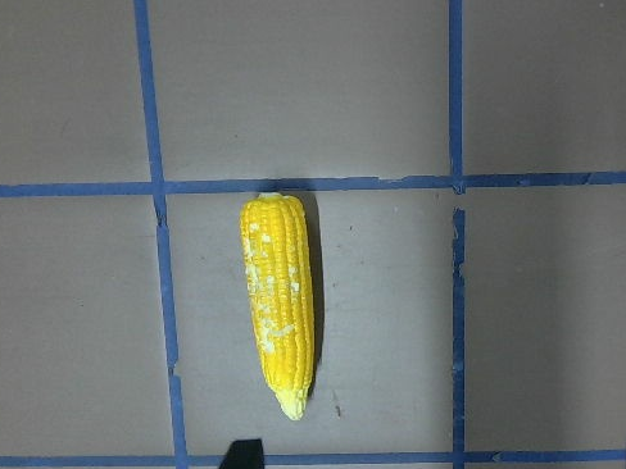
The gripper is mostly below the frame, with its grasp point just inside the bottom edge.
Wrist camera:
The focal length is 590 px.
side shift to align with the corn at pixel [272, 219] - Left by 10.2 centimetres.
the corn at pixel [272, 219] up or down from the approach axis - Up.
